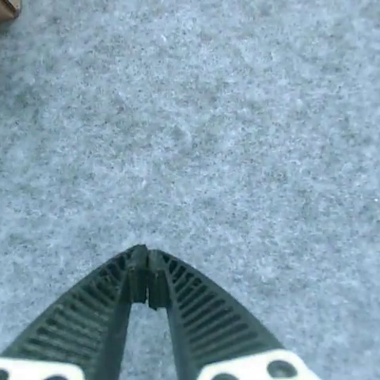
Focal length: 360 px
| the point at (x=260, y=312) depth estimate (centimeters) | 15.4 |
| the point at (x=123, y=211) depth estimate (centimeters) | 16.8 |
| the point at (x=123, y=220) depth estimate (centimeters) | 16.7 |
